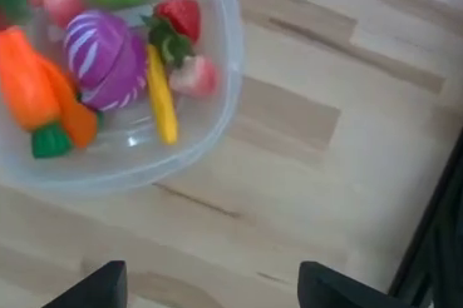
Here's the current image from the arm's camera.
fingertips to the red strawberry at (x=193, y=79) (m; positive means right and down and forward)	-0.01, -0.04, 0.17
